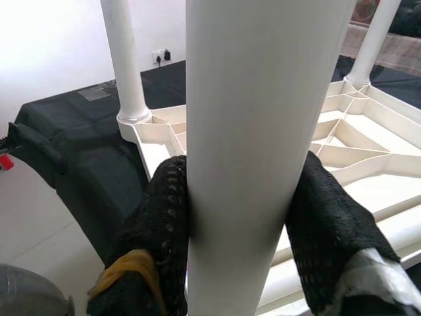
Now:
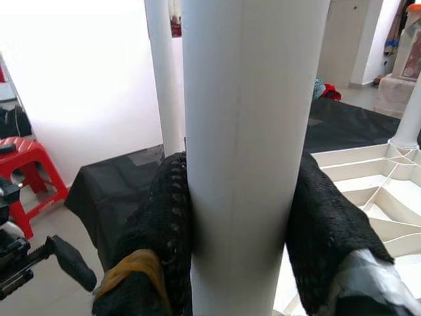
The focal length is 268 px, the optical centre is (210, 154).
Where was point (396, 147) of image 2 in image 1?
[352, 83]
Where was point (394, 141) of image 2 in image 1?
[349, 78]
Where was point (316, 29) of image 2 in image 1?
on the gripper
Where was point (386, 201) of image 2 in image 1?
[345, 131]
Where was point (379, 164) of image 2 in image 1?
[337, 100]
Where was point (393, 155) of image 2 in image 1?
[349, 90]
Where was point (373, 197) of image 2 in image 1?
[334, 129]
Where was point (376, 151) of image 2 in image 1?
[333, 88]
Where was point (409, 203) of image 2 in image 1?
[362, 133]
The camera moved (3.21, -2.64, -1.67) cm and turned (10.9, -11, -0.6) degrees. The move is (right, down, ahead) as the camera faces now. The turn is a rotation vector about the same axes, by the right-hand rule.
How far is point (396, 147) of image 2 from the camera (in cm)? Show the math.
Match in image 1: (352, 83)
Lens distortion: small
With the camera's turn undone = (352, 83) rotated by (-10.9, 11, 0.6) degrees = (420, 132)
Shift in x = 420 − 396 = 24 px
Pixels from centre = 420 − 210 = 210 px
Depth = (focal length × move right − pixels from centre × move ahead) / shift = (268 × 3.21 − 210 × (-1.67)) / 24 = (860.28 − (-350.7)) / 24 = 1210.98 / 24 = 50.5 cm
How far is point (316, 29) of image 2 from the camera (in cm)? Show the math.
Match in image 1: it moves with the camera, so can't triangulate
Depth by eye ≈ 5.4 cm
